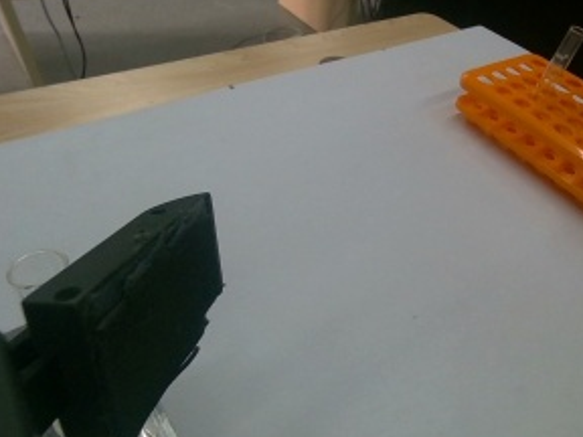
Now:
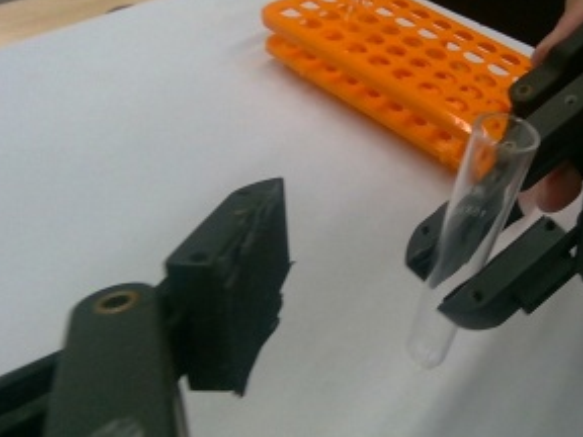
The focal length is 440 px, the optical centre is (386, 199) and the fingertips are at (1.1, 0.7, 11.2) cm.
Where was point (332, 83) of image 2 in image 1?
[514, 142]
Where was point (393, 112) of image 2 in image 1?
[568, 173]
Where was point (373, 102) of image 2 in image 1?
[551, 161]
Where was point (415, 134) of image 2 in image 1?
out of view
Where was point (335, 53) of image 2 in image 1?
[523, 117]
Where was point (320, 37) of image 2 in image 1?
[511, 103]
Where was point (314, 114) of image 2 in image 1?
[493, 165]
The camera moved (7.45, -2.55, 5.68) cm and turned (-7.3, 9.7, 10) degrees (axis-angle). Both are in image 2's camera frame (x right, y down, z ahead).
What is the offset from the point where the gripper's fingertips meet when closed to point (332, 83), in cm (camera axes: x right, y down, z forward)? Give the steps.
Same point in image 1: (514, 142)
Lens distortion: small
With the camera's turn undone = (514, 142) rotated by (7.3, -9.7, -10) degrees = (422, 72)
Parallax in x = 422 - 332 = 90 px
Pixels from centre = 422 - 386 = 36 px
Depth = (focal length × move right - pixels from centre × move ahead) / parallax = (440 × 7.45 - 36 × 5.68) / 90 = (3278 - 204.48) / 90 = 3073.52 / 90 = 34.2 cm
Right of the camera = (x - centre x) × depth / focal length = (332 - 386) × 34.2 / 440 = -4.2 cm
Down from the camera = (y - centre y) × depth / focal length = (83 - 199) × 34.2 / 440 = -9.0 cm
Offset = (right, down, depth) - fingertips = (-4.2, -9.0, 34.2) - (1.1, 0.7, 11.2) = (-5.3, -9.7, 23.0) cm
Between the fingers? no
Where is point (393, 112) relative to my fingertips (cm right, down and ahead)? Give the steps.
Same point in image 1: (568, 173)
Lens distortion: small
With the camera's turn undone = (568, 173) rotated by (7.3, -9.7, -10) degrees = (477, 95)
Parallax in x = 477 - 393 = 84 px
Pixels from centre = 477 - 386 = 91 px
Depth = (focal length × move right - pixels from centre × move ahead) / parallax = (440 × 7.45 - 91 × 5.68) / 84 = (3278 - 516.88) / 84 = 2761.12 / 84 = 32.9 cm
Right of the camera = (x - centre x) × depth / focal length = (393 - 386) × 32.9 / 440 = 0.5 cm
Down from the camera = (y - centre y) × depth / focal length = (112 - 199) × 32.9 / 440 = -6.5 cm
Offset = (right, down, depth) - fingertips = (0.5, -6.5, 32.9) - (1.1, 0.7, 11.2) = (-0.6, -7.2, 21.7) cm
Between the fingers? no
